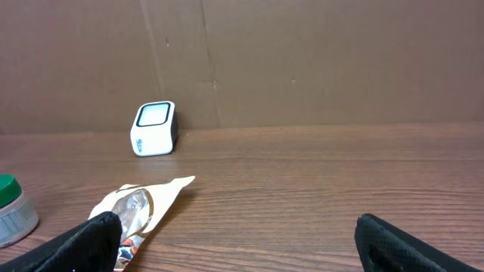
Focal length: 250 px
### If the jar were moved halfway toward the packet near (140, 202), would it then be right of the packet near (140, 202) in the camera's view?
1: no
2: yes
1

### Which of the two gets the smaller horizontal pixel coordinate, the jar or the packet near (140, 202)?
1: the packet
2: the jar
2

